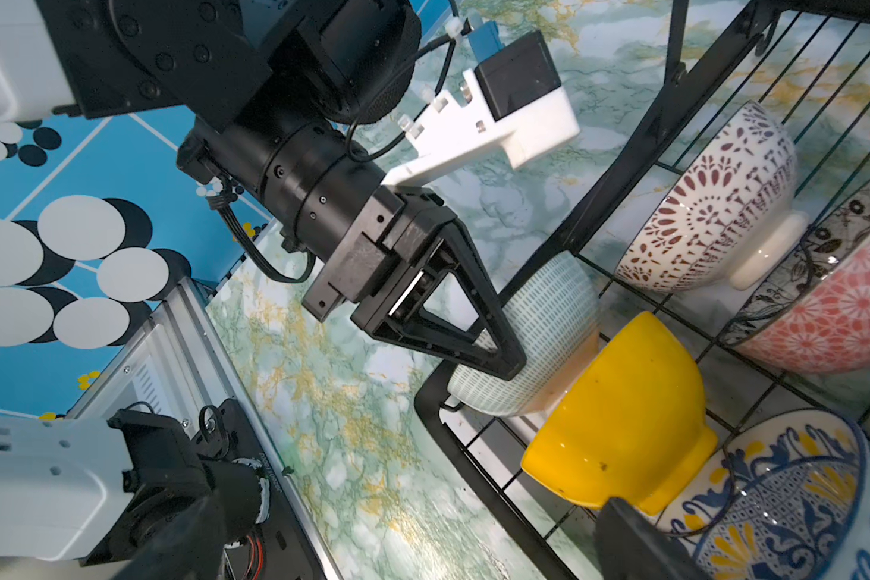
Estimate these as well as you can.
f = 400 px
In this gripper-camera view, which is closer to the fingertips: the yellow bowl near 621,414 or the blue-yellow patterned bowl near 792,531?

yellow bowl

Would you say the teal-dashed bowl near 534,321 or the pink-red bowl near 868,297 is closer to the gripper's fingertips?

teal-dashed bowl

Can you tell me if the pink-red bowl near 868,297 is right or left of the maroon-patterned bowl near 713,204 in this shot?

right

If someone slid the pink-red bowl near 868,297 over to the maroon-patterned bowl near 713,204, would it travel up or down in the frame?

up

